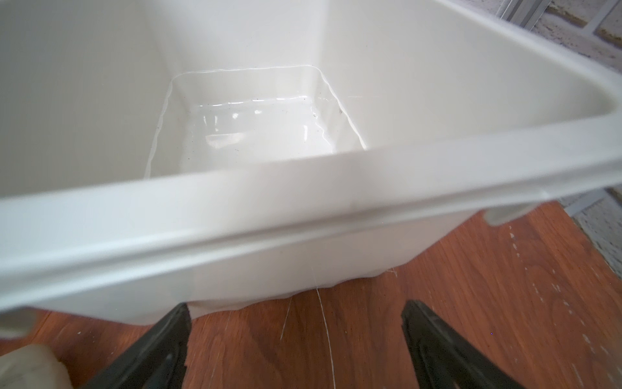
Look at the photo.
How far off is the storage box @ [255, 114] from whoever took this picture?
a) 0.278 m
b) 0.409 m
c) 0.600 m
a)
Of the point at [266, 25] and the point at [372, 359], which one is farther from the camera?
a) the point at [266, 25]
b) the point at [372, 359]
a)
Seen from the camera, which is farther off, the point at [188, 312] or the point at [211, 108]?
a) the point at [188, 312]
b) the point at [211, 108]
b)
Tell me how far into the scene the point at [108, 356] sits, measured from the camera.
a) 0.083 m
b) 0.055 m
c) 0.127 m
c)
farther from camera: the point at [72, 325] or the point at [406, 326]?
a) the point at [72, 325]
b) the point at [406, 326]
a)
